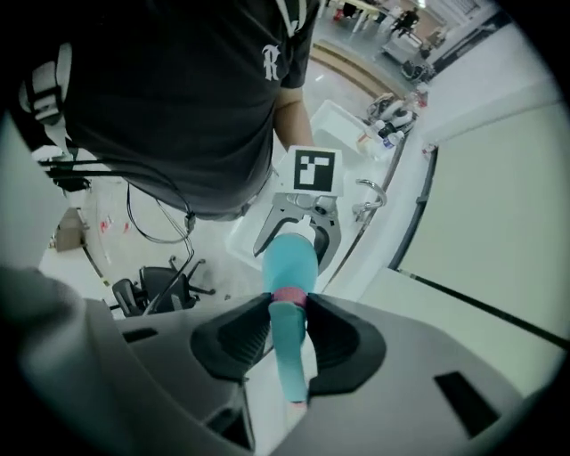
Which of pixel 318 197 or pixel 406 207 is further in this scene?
pixel 406 207

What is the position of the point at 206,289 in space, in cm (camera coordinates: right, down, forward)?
(-98.5, 72.6, 138.9)

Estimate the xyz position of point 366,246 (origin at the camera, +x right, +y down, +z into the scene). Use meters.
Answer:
(0.831, 0.186, 1.299)

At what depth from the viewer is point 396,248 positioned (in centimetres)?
120.0

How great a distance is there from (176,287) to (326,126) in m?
1.625

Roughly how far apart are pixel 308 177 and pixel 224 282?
161.1cm

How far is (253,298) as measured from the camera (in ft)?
0.307

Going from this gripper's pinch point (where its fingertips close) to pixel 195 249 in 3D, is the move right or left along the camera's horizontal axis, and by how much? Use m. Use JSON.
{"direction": "left", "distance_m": 1.049}

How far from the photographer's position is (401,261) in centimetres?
106.4

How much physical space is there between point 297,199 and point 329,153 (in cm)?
7.4

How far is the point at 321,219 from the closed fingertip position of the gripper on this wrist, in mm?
132

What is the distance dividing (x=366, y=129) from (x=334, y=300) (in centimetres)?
84.1

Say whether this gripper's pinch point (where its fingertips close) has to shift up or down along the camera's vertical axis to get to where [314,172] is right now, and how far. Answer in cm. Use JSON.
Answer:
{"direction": "up", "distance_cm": 12.5}

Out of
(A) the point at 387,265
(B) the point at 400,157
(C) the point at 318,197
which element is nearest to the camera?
(C) the point at 318,197

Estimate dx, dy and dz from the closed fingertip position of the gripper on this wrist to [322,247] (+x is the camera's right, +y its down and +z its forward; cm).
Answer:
(6.6, -2.2, 11.6)

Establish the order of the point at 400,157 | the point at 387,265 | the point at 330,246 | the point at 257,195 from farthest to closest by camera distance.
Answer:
the point at 400,157 > the point at 387,265 > the point at 257,195 > the point at 330,246

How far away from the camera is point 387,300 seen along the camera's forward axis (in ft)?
2.939

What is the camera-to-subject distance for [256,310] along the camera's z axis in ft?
0.274

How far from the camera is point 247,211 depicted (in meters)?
0.612

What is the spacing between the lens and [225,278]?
4.608ft

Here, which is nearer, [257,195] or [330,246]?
[330,246]

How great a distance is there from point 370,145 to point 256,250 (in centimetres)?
85.8

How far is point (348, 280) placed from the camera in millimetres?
1250

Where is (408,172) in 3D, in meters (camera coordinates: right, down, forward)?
(1.431, -0.673, 1.207)

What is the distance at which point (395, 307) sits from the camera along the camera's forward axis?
0.790 meters

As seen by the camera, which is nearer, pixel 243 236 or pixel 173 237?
pixel 243 236

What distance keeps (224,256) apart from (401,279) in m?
1.734
